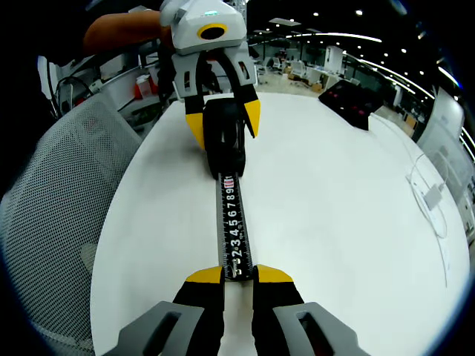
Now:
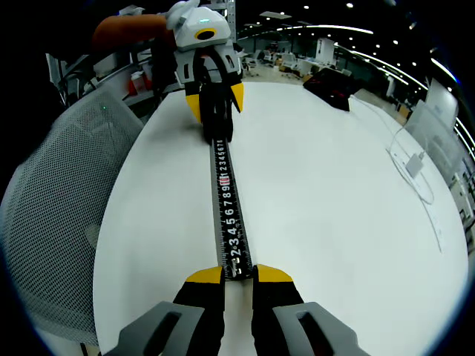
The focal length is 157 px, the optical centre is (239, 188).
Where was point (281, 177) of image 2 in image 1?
[303, 229]
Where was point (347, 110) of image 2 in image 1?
[366, 130]
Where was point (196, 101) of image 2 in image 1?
[198, 123]
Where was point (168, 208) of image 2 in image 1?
[165, 264]
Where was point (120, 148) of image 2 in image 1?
[115, 168]
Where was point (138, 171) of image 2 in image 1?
[131, 206]
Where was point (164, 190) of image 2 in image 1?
[160, 238]
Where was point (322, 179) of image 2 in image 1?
[347, 228]
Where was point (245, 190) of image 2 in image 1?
[259, 249]
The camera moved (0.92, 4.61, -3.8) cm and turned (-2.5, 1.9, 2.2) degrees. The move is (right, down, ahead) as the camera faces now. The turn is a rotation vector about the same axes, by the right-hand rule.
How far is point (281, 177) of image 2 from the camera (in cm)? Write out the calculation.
Same point in image 1: (303, 229)
Lens distortion: too large to triangulate
Depth by eye: about 18.7 cm
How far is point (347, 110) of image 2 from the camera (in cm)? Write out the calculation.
Same point in image 1: (366, 130)
Lens distortion: too large to triangulate
Depth by eye: about 34.5 cm
